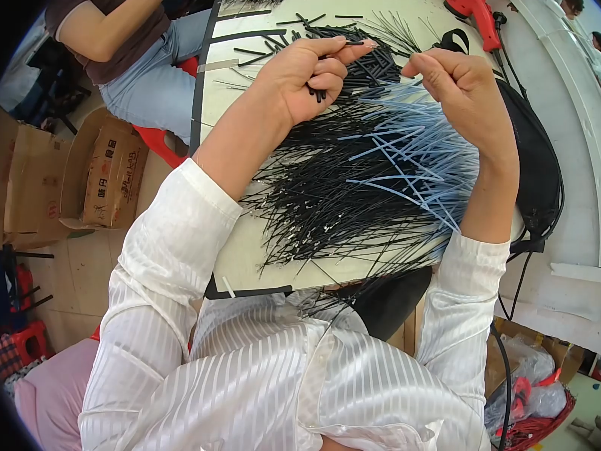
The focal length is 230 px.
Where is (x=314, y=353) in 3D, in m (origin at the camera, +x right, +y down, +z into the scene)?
(0.011, 0.125, 0.200)

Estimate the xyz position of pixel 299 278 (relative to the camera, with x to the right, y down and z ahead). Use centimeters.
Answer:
(-0.2, 5.7, 24.6)

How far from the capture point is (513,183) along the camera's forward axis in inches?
5.41

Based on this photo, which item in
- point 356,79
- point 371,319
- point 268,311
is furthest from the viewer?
point 371,319

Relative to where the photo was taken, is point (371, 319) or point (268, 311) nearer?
point (268, 311)

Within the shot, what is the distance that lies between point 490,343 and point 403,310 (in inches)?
28.12

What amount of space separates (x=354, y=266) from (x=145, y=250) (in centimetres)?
21.7

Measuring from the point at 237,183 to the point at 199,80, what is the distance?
0.183 meters

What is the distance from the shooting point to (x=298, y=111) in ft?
0.598

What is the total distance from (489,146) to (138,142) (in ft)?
4.163

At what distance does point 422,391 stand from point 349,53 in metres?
0.343

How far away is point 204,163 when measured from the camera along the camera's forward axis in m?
0.177

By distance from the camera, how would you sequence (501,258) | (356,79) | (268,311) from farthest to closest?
(268,311) → (356,79) → (501,258)

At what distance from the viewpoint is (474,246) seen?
0.194 m

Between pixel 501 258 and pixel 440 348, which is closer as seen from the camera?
pixel 501 258

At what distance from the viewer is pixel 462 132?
0.477 ft

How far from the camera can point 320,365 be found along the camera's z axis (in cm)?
19.8

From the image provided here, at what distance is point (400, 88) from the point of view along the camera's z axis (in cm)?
25.3

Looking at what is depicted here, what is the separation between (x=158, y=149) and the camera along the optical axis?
66.3 centimetres

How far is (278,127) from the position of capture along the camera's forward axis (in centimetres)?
18.5

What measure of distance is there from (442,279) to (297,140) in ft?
0.813

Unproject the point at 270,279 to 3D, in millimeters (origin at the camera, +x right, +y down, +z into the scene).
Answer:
(-33, 58, 243)

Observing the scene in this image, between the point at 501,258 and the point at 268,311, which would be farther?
the point at 268,311
